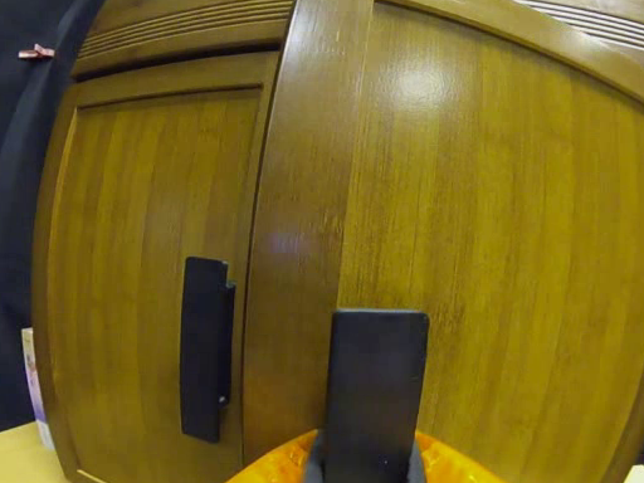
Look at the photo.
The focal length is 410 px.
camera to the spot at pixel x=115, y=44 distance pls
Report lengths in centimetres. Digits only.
32.8
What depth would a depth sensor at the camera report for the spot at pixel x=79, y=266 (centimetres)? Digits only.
31.7
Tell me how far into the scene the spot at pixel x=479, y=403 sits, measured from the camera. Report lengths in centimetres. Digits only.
16.8
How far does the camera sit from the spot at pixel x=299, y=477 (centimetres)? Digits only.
10.3
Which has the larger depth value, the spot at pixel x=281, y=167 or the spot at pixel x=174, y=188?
spot at pixel x=174, y=188
